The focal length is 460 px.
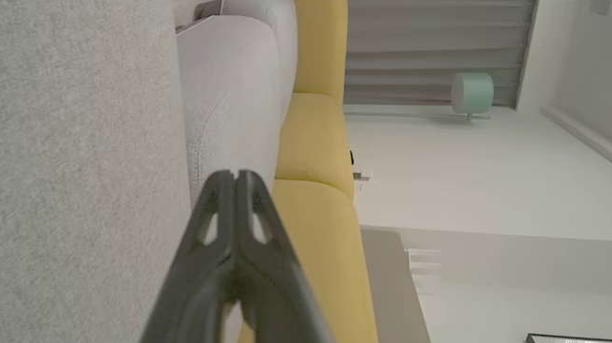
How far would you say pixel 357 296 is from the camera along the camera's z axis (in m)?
1.249

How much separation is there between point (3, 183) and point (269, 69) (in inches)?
44.18

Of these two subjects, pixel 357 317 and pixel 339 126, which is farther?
pixel 339 126

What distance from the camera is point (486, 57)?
3702 millimetres

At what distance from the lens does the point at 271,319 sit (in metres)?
0.068

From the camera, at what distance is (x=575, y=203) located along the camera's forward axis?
2.404 m

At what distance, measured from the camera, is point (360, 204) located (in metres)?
2.280

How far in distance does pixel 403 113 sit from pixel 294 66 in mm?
1451

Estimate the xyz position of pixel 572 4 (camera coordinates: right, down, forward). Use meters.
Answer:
(1.896, -1.210, 3.508)

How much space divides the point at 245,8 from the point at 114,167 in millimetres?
1568

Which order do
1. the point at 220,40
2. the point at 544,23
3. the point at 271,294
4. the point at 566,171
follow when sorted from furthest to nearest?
the point at 544,23
the point at 566,171
the point at 220,40
the point at 271,294

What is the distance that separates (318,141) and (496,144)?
1.496 m

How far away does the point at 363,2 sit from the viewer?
3504 mm

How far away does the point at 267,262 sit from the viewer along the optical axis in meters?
0.075

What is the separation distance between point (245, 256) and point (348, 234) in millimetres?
1456

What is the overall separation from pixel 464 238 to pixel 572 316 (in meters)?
0.528

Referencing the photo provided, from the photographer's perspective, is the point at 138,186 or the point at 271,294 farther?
the point at 138,186

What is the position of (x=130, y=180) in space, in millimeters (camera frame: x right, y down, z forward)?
(-104, 6, 260)

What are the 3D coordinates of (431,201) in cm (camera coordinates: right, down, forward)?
(59.7, 14.0, 235.3)

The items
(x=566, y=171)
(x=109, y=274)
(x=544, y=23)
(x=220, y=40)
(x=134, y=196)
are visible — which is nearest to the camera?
(x=109, y=274)

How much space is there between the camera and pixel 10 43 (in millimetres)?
147

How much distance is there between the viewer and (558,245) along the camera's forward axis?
6.945ft

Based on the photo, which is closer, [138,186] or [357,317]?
[138,186]
